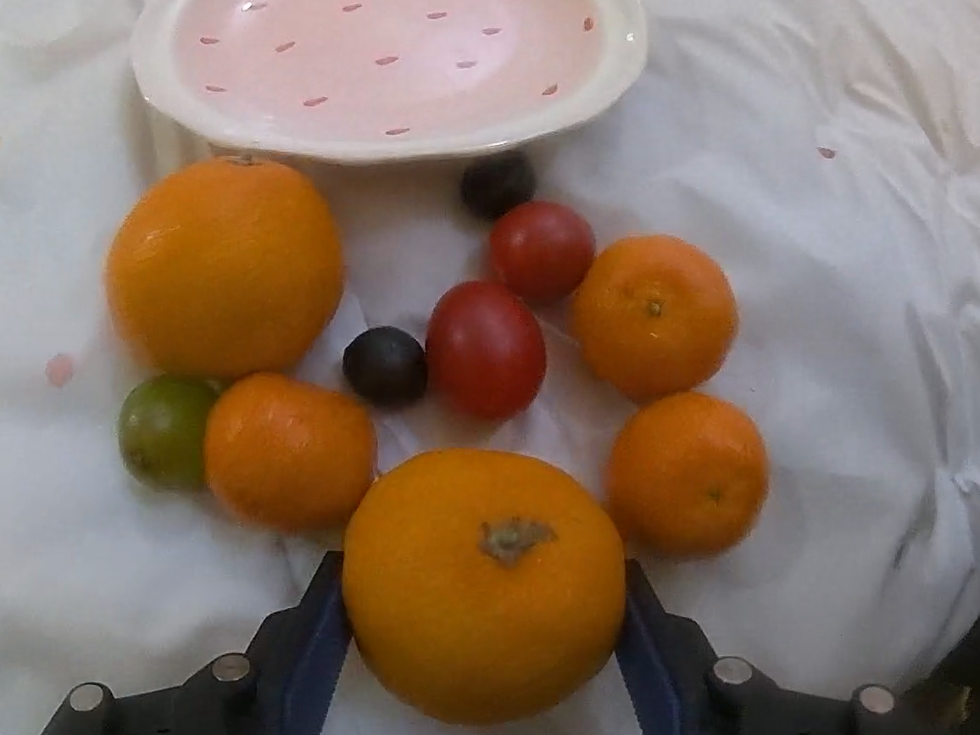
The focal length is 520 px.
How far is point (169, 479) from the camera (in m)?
0.11
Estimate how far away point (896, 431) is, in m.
0.14
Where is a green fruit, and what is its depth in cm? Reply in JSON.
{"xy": [164, 417], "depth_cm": 10.9}
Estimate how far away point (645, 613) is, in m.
0.09
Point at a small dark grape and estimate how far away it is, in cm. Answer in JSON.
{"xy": [498, 184], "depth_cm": 14.7}
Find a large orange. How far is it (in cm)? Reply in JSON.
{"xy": [484, 566], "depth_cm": 8.5}
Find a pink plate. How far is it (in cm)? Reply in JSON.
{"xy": [371, 27], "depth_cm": 16.1}
